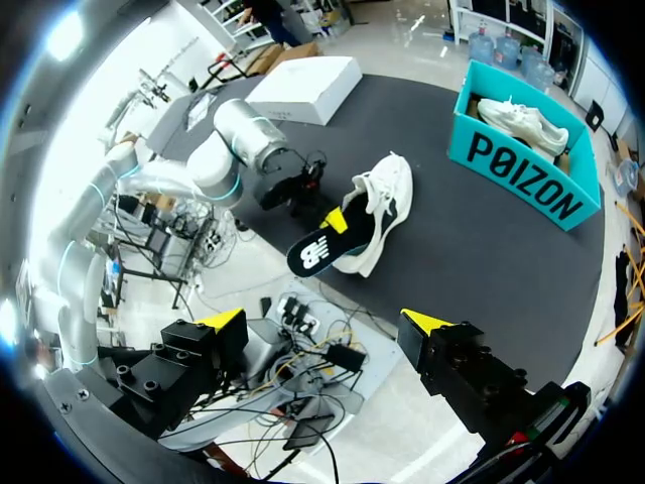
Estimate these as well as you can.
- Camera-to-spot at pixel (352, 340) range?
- about 103.1 cm
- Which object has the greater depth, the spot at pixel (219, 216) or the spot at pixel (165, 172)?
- the spot at pixel (219, 216)
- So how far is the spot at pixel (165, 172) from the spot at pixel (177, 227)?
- about 191.5 cm
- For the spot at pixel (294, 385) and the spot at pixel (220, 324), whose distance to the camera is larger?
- the spot at pixel (294, 385)
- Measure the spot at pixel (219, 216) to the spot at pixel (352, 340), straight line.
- about 156.0 cm
